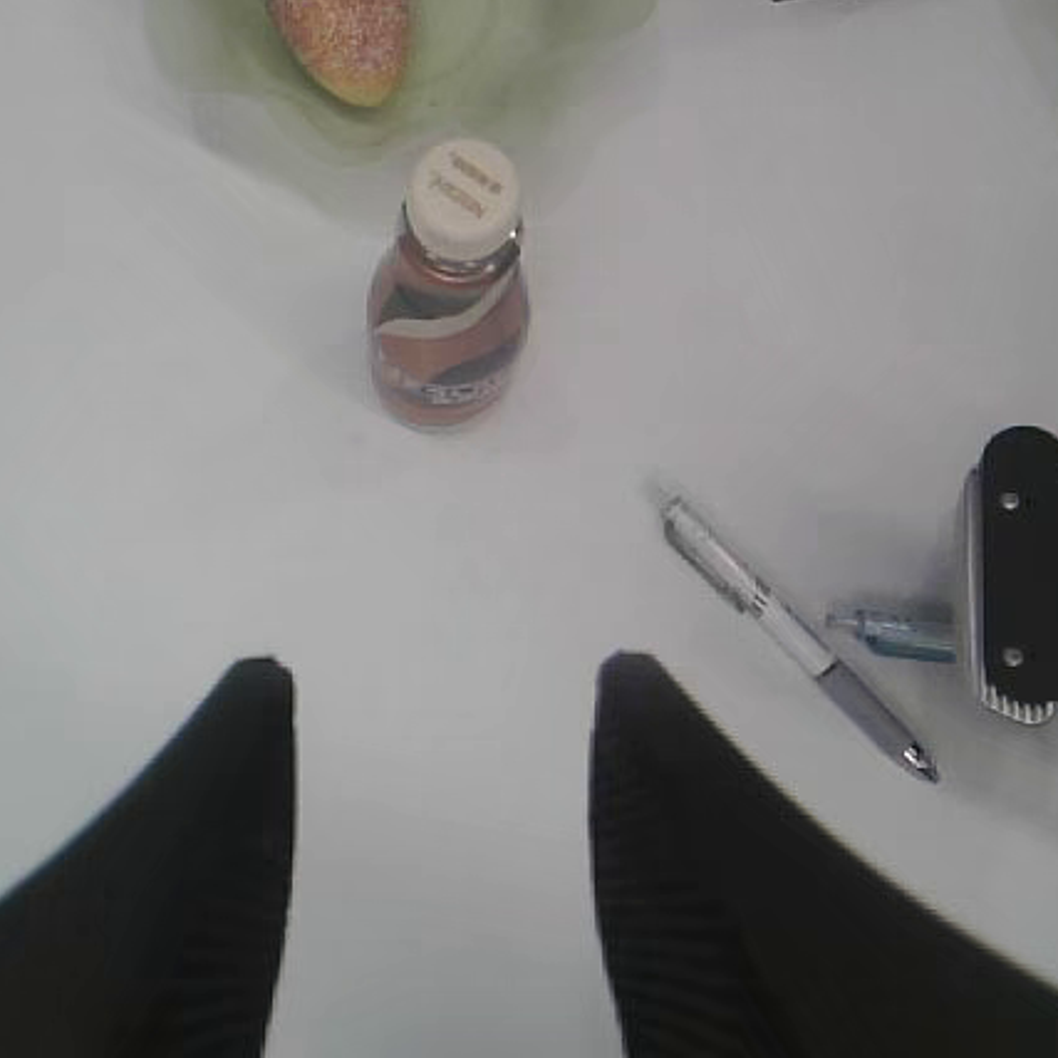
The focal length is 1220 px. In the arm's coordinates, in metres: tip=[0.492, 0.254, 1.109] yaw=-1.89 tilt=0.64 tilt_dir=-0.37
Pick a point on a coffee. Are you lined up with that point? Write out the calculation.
Coffee: pixel (447, 315)
Where the gripper would land if lowered vertically: (395, 757)
Error right in the picture ≈ 0.013 m
Error up in the picture ≈ 0.134 m
Picture right, in the arm's axes = (cos(yaw), sin(yaw)) = (cos(-1.89), sin(-1.89)) = (-0.314, -0.949)
Picture up, in the arm's axes = (-sin(yaw), cos(yaw)) = (0.949, -0.314)
Move = error right · picture right + error up · picture up = 0.013 · (-0.314, -0.949) + 0.134 · (0.949, -0.314) = (0.123, -0.054) m
Goal = tip + move = (0.492, 0.254) + (0.123, -0.054) = (0.615, 0.200) m
Distance to move = √(0.123² + (-0.054)²) = 0.134 m
Lined up (within 0.02 m)? 0.134 ≥ 0.02, so no
